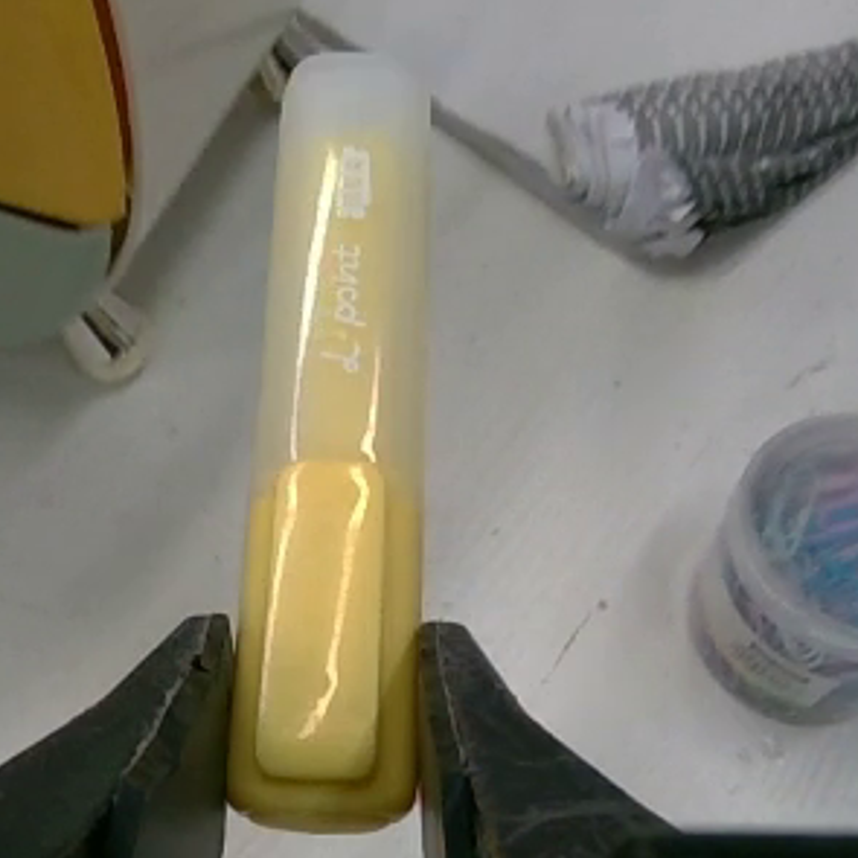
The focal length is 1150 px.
The camera is separated from the yellow plastic highlighter by 0.130 m.
In reality, the yellow plastic highlighter is 0.022 m wide.
